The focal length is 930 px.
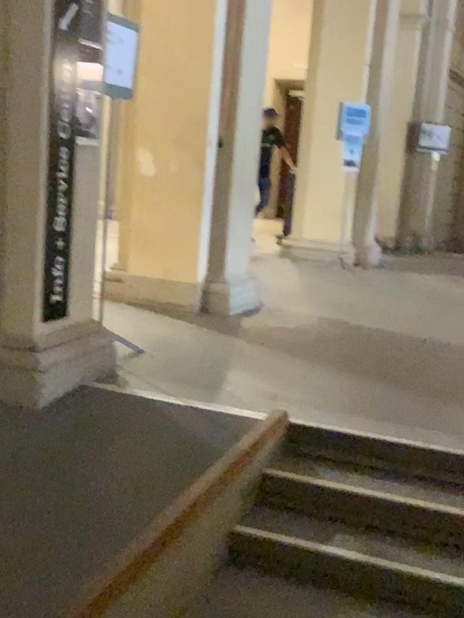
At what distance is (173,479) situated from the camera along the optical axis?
3.44 m

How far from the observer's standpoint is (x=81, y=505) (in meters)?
3.23

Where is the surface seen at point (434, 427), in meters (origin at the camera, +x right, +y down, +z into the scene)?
(0.92, 0.54, 4.23)

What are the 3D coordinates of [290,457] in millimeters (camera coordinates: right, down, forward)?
(254, 642, 4007)

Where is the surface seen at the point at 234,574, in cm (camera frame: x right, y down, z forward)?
(1, 100, 348)

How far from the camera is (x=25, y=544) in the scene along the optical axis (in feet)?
9.68

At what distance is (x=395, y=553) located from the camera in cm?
350

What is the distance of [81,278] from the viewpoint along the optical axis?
4.59 meters

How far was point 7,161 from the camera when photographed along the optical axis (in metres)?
4.09

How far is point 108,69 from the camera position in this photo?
4.41m

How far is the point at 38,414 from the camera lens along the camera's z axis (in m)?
4.06

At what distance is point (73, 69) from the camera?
425 cm
